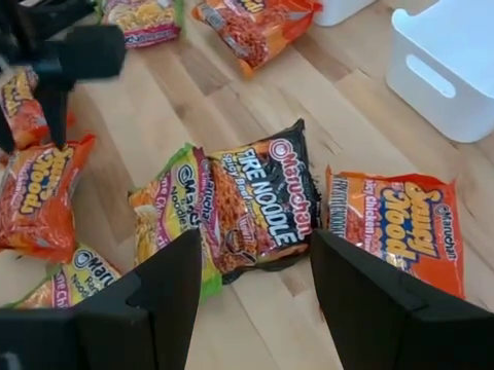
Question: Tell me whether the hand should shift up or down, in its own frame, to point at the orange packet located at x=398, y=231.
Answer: down

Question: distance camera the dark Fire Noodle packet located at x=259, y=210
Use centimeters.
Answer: 31.0 cm

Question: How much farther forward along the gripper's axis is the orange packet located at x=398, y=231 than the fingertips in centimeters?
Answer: 14.3 cm

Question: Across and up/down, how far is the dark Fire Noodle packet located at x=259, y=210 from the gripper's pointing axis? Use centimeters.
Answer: right by 1.9 cm, then down by 7.4 cm

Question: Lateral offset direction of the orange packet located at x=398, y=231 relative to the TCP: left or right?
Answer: right

